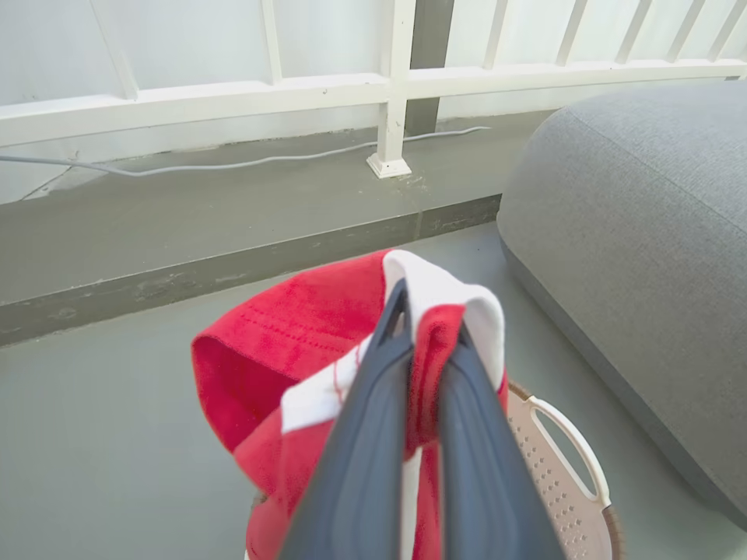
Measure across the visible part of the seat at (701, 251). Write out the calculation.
Actual span ~ 51.6 cm
Edge pixels: (701, 84), (701, 496)
Span in the image = 496 - 84 = 412 px
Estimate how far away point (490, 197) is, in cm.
74.9
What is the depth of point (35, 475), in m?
0.41
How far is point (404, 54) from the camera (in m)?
0.61
